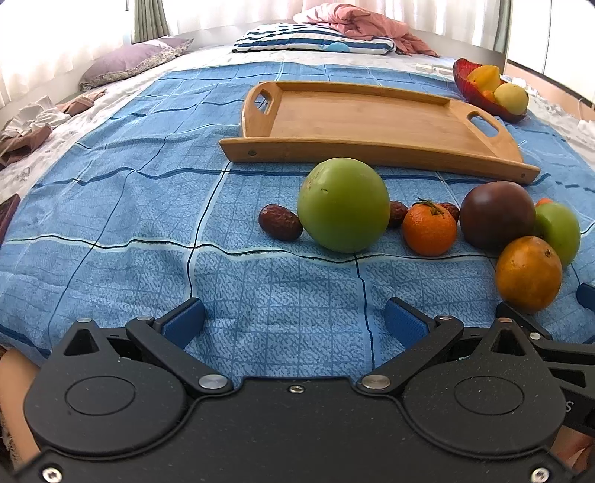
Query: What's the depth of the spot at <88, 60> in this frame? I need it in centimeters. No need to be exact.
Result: 86
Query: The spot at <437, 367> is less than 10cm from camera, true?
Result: yes
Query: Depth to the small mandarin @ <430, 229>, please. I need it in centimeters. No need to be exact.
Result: 17
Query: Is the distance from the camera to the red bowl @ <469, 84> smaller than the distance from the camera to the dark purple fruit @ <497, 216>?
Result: no
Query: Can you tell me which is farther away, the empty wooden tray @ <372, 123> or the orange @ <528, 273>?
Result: empty wooden tray
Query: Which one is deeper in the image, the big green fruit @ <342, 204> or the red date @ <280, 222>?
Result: red date
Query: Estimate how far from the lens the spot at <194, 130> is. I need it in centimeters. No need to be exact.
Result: 33
